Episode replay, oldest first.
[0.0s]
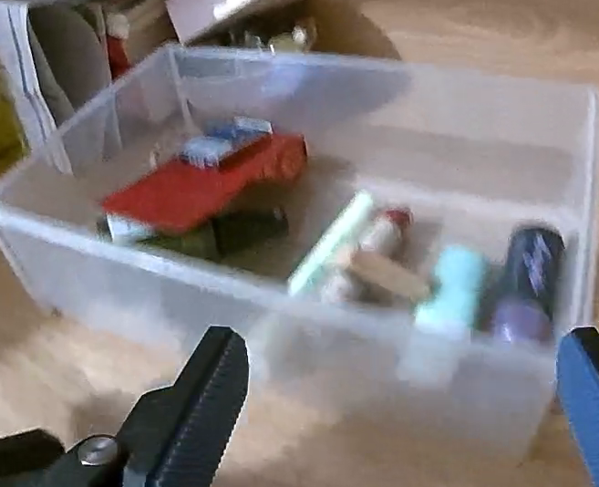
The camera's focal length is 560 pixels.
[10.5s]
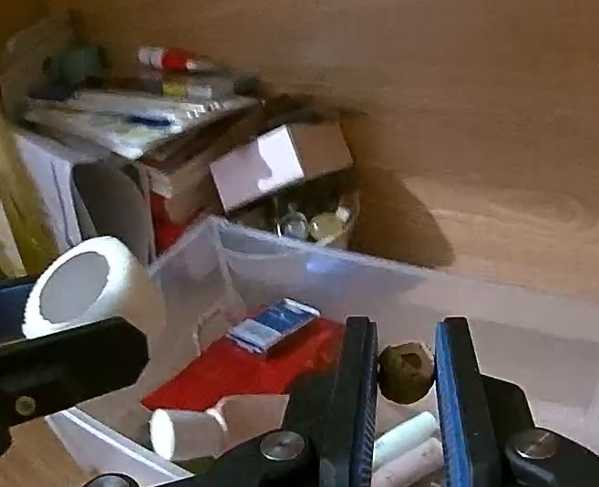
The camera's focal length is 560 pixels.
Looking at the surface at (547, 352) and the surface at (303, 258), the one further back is the surface at (303, 258).
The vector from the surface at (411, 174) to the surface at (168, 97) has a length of 185 millimeters.
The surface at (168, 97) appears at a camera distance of 392 millimeters.
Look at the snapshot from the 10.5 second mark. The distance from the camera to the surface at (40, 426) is 326 millimeters.
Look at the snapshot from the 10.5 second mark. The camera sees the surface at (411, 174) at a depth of 392 millimeters.
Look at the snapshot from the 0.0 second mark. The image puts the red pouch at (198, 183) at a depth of 271 millimeters.
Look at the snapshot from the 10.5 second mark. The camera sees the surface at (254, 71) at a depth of 421 millimeters.
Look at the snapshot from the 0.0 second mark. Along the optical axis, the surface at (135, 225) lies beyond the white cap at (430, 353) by 83 millimeters.
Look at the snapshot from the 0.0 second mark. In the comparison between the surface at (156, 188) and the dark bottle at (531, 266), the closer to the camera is the dark bottle at (531, 266).
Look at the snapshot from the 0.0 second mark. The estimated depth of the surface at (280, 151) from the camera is 310 millimeters.
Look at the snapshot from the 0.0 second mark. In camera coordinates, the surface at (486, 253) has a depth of 270 millimeters.
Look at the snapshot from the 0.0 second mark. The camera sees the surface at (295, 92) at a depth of 311 millimeters.
